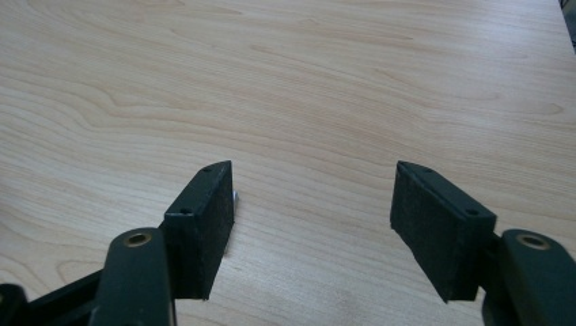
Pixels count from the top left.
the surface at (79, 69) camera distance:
26.5 centimeters.
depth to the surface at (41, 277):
15.9 centimeters.
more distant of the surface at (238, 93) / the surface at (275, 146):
The surface at (238, 93).
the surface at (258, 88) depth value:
24.2 centimeters.
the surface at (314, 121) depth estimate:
21.8 centimeters.
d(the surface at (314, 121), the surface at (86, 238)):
16.3 centimeters.
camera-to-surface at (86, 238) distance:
17.1 centimeters.
